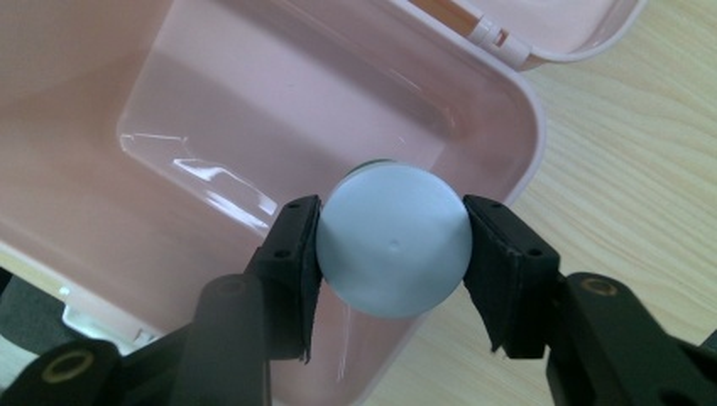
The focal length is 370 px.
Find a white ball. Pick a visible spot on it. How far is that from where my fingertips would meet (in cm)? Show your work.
Where the fingertips would meet: pixel (386, 231), depth: about 11.2 cm
White ball: pixel (394, 241), depth: about 9.2 cm
Forward = object depth - fingertip depth = 9.2 - 11.2 = -2.0 cm
Right of the fingertips: about 0.0 cm
Down from the fingertips: about 0.1 cm
Total distance = sqrt(forward^2 + right^2 + down^2) = sqrt((-2.0)^2 + 0.0^2 + 0.1^2) = 2.0 cm
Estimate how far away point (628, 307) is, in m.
0.063
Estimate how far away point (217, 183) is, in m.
0.263
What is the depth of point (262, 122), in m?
0.251
